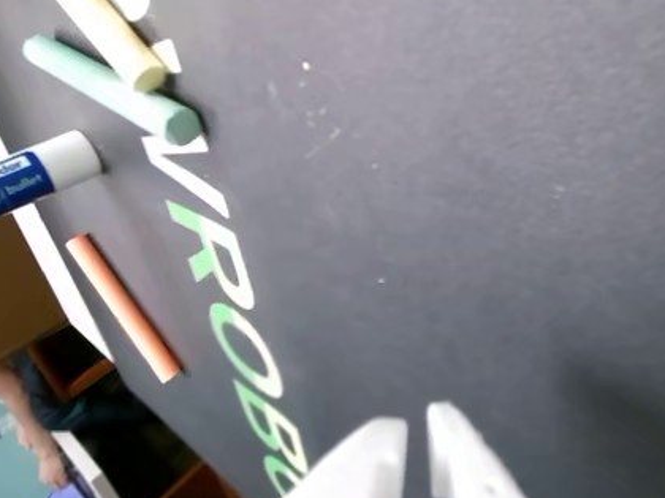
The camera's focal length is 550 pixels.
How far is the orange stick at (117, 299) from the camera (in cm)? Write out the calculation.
Physical span ≈ 8.0 cm
Opposite edges: (74, 238), (171, 375)
Span in the image = √((171 − 74)² + (375 − 238)²) = 168 px
Distance = focal length × physical span / span in the image = 550 × 8.0 / 168 = 26.2 cm
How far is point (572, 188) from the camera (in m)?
0.08
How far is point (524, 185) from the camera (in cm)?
8.2
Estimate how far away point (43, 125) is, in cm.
23.4
